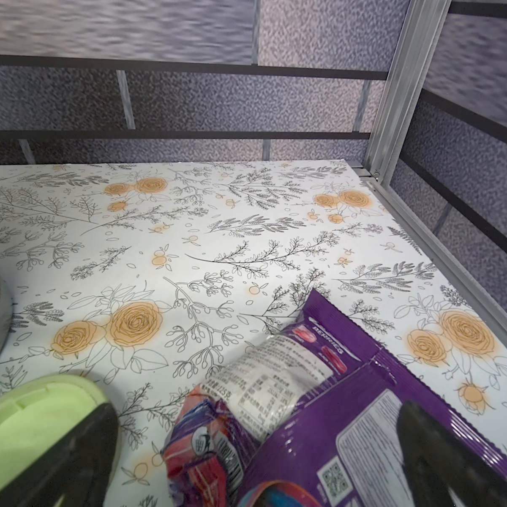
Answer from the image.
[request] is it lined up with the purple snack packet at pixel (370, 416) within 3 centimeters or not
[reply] No.
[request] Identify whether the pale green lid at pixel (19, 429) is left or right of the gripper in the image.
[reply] I'm going with left.
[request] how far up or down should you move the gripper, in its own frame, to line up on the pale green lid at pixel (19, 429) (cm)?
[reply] Go 5.9 centimeters down.
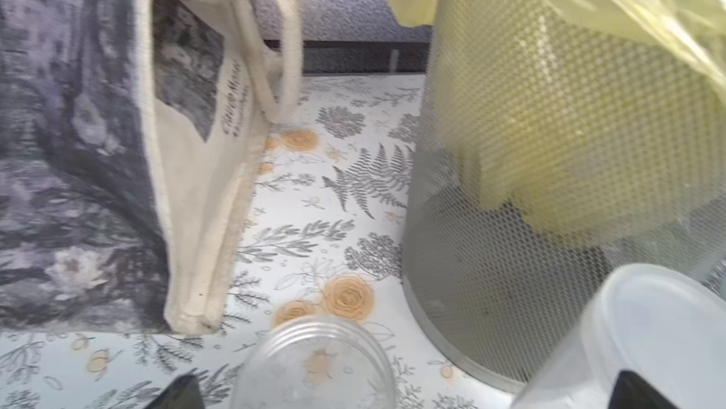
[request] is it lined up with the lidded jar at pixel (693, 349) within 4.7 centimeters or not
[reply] No.
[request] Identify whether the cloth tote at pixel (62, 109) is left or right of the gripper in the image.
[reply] I'm going with left.
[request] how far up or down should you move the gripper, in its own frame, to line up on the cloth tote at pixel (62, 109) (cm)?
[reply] Go 0.3 centimeters up.
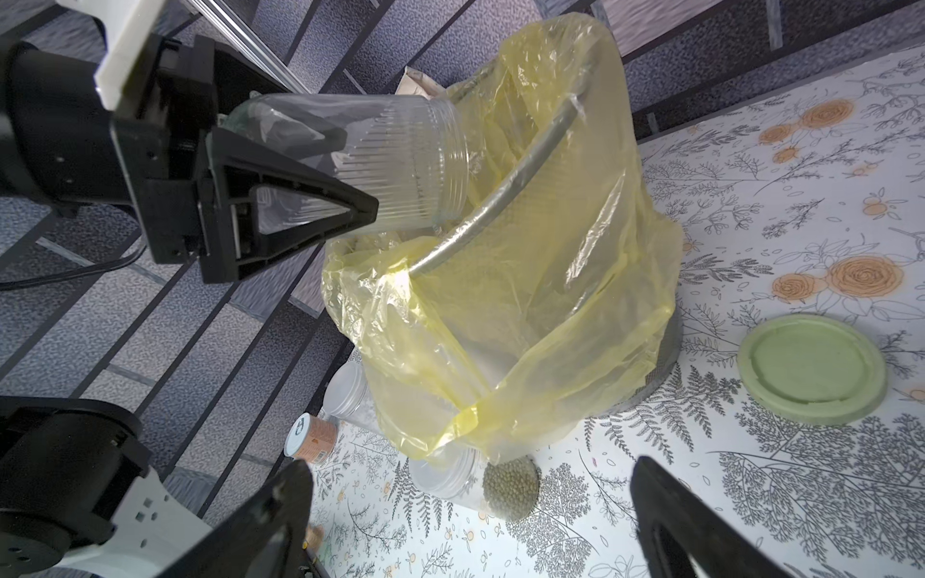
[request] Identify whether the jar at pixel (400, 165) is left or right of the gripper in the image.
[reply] I'm going with left.
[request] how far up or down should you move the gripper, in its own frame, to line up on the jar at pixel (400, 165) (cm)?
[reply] Go 6.5 centimeters up.
